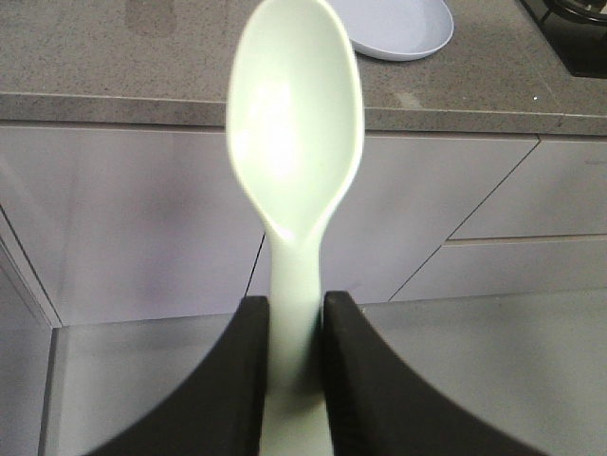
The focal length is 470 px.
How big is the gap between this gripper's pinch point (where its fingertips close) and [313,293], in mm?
12

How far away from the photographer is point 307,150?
0.133 metres

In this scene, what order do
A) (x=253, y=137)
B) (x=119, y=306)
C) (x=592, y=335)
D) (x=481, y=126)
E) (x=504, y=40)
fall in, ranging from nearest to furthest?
(x=253, y=137) → (x=481, y=126) → (x=504, y=40) → (x=119, y=306) → (x=592, y=335)

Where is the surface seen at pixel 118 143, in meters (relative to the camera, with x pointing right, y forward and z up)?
(-0.223, 0.597, 0.081)

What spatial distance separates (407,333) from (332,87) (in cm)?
134.4

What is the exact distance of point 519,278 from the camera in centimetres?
127.2

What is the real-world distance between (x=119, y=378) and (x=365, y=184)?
31.85 inches

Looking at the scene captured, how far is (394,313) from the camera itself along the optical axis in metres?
1.407

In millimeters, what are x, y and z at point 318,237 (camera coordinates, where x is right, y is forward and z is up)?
(6, 122, -8)

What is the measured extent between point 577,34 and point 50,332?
1.208 meters

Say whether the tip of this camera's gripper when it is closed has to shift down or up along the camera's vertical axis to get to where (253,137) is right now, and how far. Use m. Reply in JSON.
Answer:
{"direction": "up", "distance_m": 0.050}

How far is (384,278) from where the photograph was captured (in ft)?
3.729

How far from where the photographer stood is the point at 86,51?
55.8cm

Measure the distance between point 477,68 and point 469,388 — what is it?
3.167 ft

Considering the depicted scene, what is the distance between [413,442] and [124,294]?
1.026 metres

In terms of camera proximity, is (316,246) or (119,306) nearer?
(316,246)

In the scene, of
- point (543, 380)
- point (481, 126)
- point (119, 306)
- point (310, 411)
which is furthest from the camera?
point (543, 380)

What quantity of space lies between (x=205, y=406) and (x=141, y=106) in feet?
1.705

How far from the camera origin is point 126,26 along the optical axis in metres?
0.597

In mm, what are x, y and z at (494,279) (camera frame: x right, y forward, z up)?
(530, 1252, -191)

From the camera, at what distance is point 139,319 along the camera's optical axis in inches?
44.82

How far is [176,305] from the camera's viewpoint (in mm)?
1094

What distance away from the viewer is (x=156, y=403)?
114.1 cm

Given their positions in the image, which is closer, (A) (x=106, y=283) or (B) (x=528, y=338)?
(A) (x=106, y=283)

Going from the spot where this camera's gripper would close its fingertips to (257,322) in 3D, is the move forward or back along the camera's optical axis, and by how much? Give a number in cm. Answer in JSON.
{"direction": "back", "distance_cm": 2.1}

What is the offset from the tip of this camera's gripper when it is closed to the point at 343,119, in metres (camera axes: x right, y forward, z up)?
(0.014, 0.015, 0.056)
